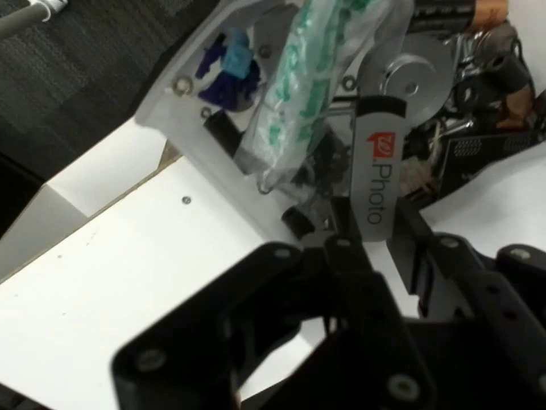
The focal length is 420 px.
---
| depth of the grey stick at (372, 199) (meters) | 0.160 |
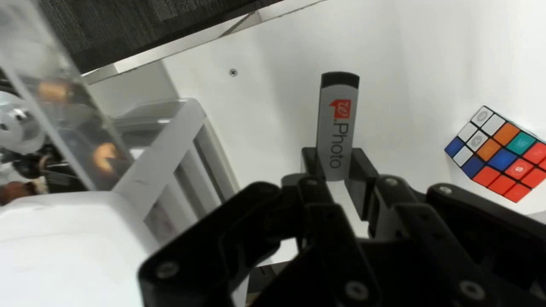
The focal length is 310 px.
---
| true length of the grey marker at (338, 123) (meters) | 0.055 |
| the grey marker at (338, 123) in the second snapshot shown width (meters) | 0.018 |
